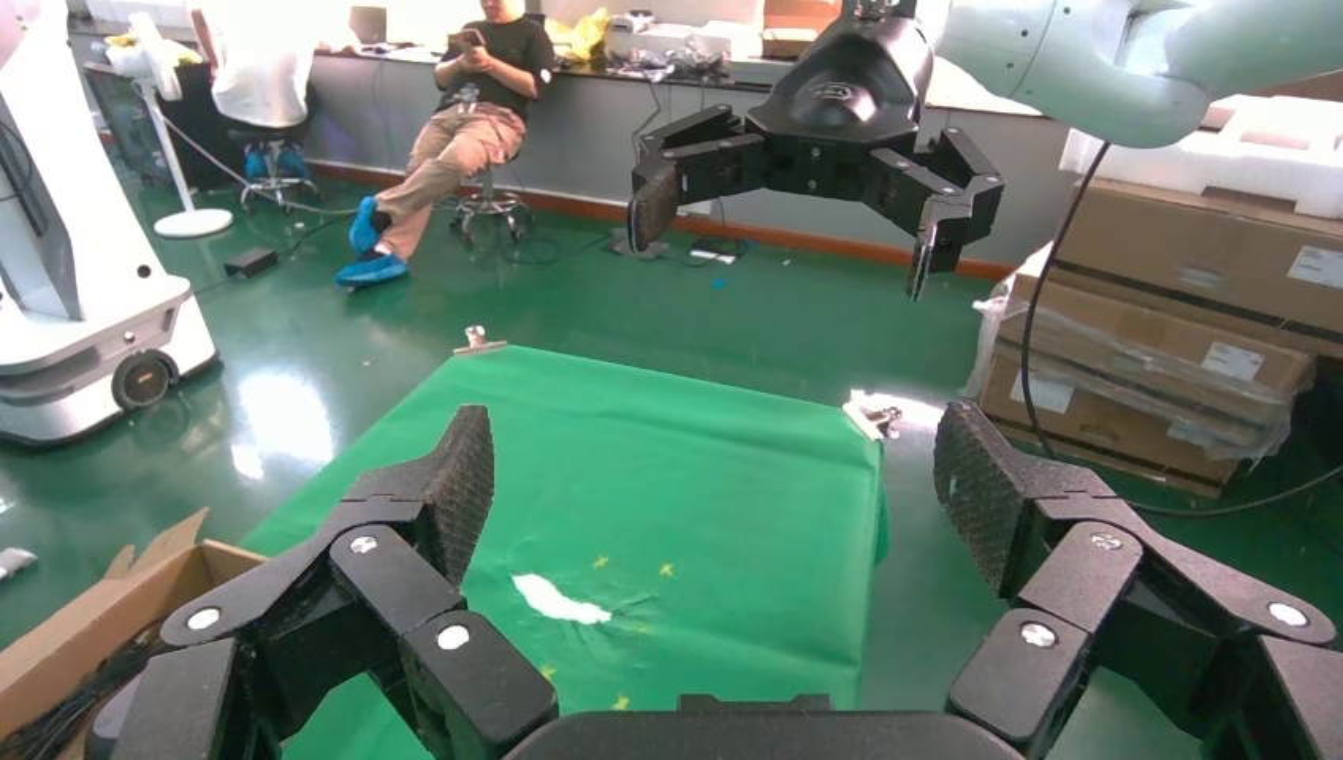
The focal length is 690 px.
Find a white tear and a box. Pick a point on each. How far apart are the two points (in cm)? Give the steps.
White tear: at (539, 589), depth ≈ 61.9 cm
Box: at (1218, 260), depth ≈ 153.9 cm
Gap in the image plane ≈ 142.9 cm
Depth gap = 153.9 − 61.9 = 92.0 cm
Distance = √(gap in the image plane² + depth gap²) = √(142.9² + 92.0²) = 170.0 cm
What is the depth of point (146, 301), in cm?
222.9
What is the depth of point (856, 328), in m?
2.808
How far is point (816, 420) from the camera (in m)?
0.847
